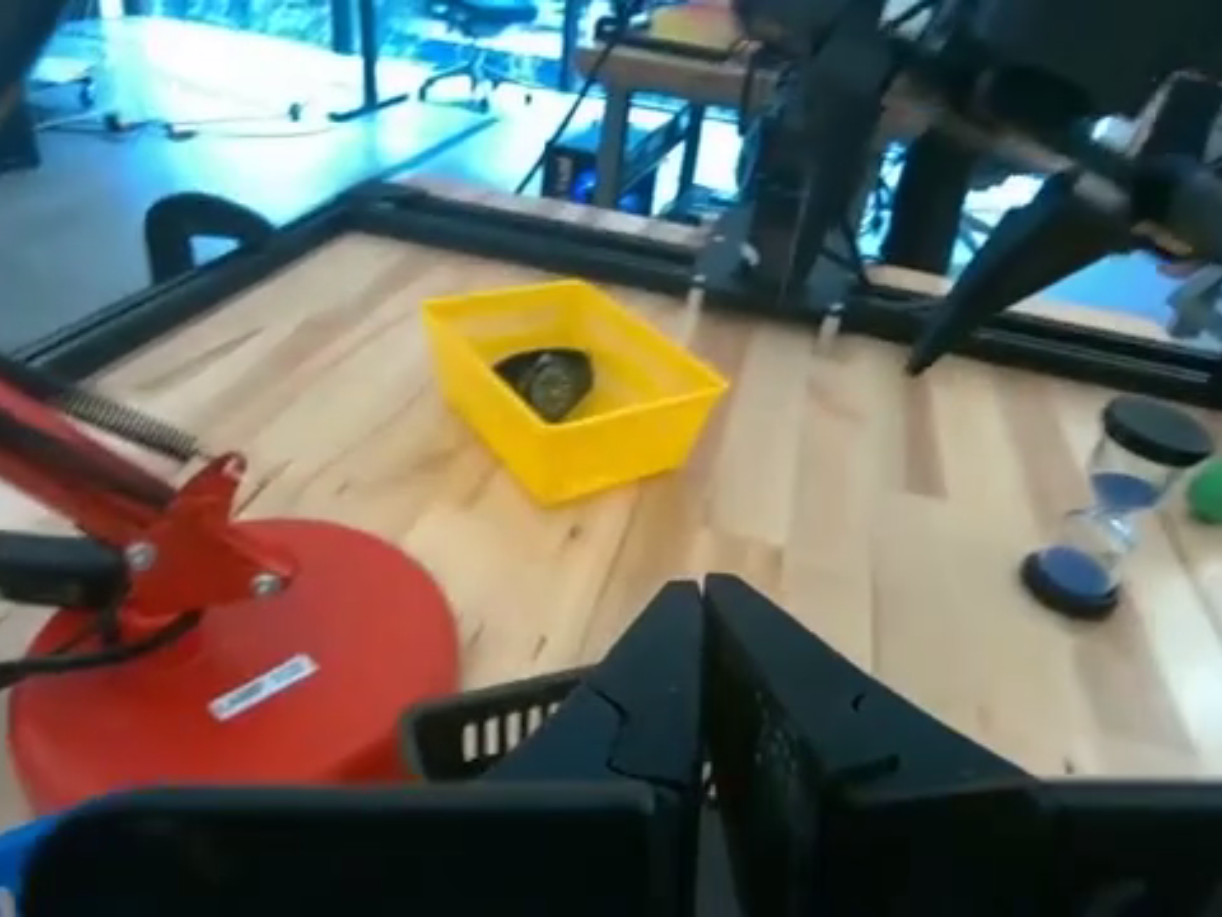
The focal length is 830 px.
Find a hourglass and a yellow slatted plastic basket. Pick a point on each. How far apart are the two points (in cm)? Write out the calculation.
Hourglass: pixel (1154, 444), depth ~ 34.9 cm
Yellow slatted plastic basket: pixel (630, 434), depth ~ 41.2 cm
Gap across the image ~ 22.4 cm
Depth gap = 41.2 - 34.9 = 6.3 cm
Straight-line distance = sqrt(gap across the image**2 + depth gap**2) = sqrt(22.4**2 + 6.3**2) = 23.3 cm
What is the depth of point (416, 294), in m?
0.619
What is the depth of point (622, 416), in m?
0.397
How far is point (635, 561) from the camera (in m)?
0.394
